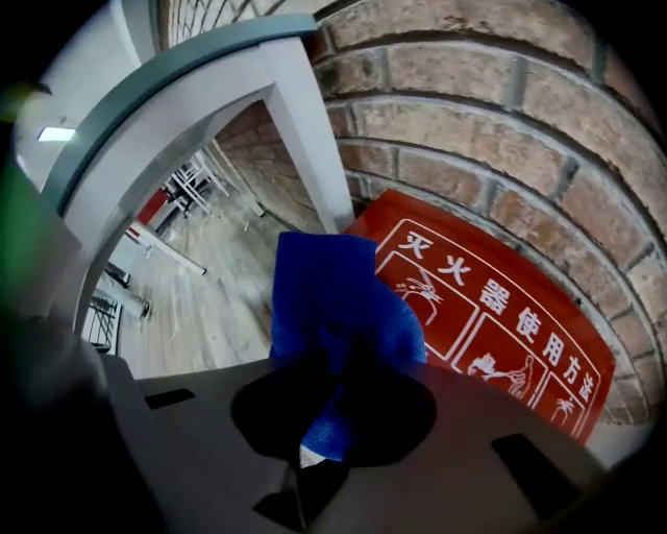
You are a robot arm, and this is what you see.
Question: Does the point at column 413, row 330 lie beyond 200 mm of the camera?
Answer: No.

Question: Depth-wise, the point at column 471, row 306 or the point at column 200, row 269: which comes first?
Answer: point at column 471, row 306

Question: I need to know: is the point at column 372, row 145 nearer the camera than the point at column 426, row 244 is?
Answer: No.

